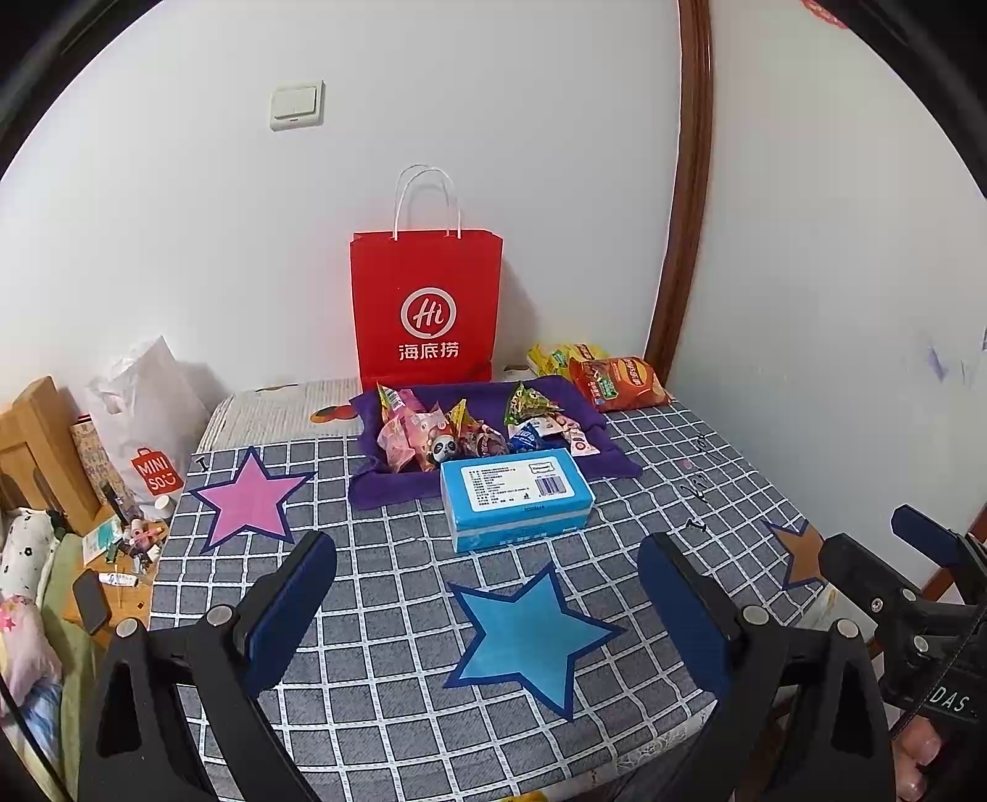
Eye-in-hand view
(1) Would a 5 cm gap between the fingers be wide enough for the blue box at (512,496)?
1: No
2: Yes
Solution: 1
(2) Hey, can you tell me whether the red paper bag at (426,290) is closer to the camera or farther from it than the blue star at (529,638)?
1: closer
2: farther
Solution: 2
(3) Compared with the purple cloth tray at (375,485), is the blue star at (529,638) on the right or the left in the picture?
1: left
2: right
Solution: 2
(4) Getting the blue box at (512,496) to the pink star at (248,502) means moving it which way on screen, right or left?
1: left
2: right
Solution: 1
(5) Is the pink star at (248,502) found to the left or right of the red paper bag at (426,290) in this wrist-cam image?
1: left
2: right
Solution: 1
